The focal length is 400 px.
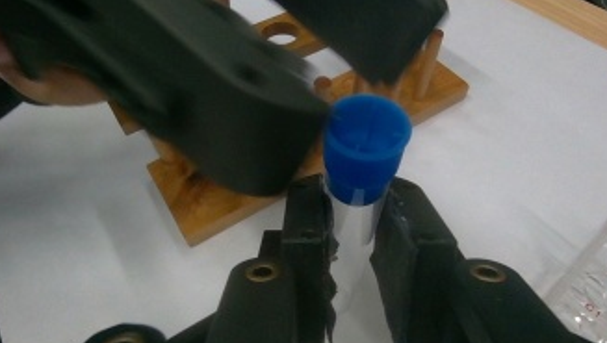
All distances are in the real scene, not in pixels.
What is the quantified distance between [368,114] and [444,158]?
0.800ft

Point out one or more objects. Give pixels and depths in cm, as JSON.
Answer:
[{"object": "blue-capped tube", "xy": [364, 165], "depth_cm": 6.2}]

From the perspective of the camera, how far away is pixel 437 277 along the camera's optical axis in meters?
0.074

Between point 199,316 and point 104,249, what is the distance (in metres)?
0.079

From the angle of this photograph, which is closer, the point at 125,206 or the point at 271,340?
the point at 271,340

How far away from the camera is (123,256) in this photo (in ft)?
0.815

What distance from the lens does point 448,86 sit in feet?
1.027

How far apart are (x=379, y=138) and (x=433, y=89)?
0.890 feet

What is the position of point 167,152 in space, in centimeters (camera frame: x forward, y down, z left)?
(25.0, -1.1, 8.3)

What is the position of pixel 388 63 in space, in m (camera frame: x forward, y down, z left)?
(0.092, -0.024, -0.019)

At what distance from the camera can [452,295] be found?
7.0cm

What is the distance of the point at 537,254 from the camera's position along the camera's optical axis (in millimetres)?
239

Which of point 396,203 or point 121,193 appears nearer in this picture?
point 396,203

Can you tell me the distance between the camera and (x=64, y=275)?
0.242 m

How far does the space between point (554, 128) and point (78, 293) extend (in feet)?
1.131

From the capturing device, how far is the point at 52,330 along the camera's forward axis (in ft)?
0.726

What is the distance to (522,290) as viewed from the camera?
6.3 centimetres

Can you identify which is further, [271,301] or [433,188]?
[433,188]
